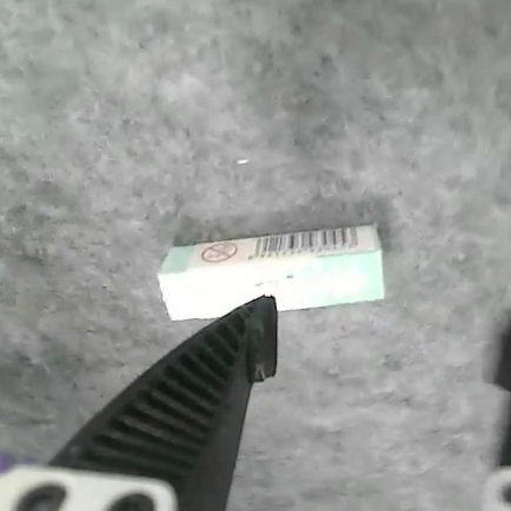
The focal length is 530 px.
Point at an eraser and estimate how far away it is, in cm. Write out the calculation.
Location: (273, 269)
Edge pixels: (159, 283), (382, 262)
Size in pixels = √((382 − 159)² + (283 − 262)²) = 224 px
Actual size ≈ 6.0 cm
Depth = focal length × actual size ÷ size in pixels = 530 × 6.0 ÷ 224 = 14.2 cm
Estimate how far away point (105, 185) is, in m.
0.15
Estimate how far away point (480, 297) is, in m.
0.16
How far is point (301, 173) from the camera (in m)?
0.15
